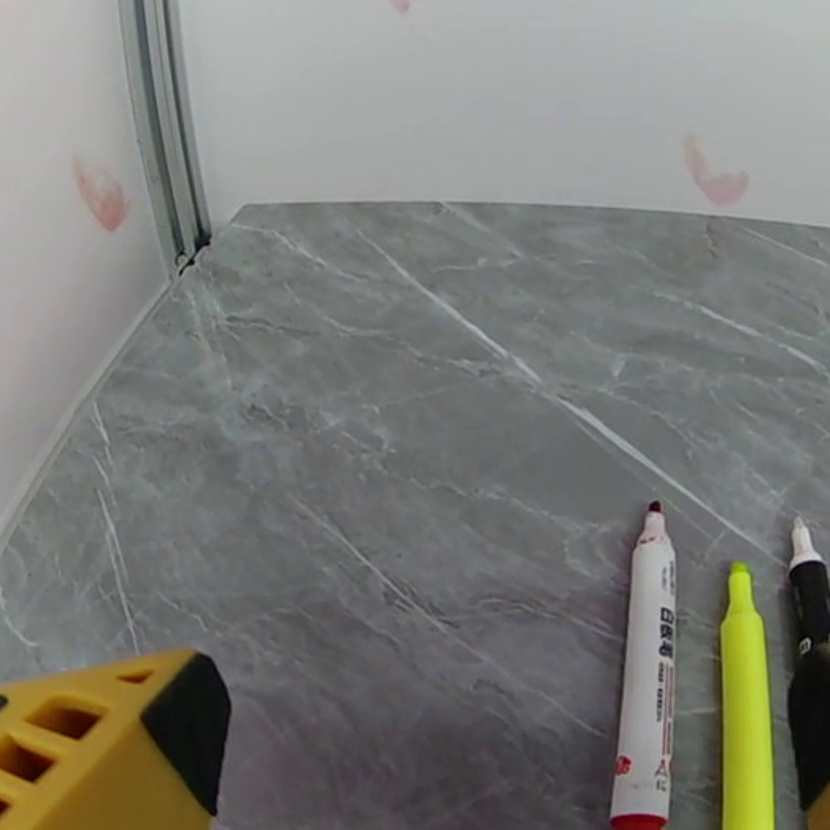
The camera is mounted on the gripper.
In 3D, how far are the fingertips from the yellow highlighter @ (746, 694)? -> 122 millimetres
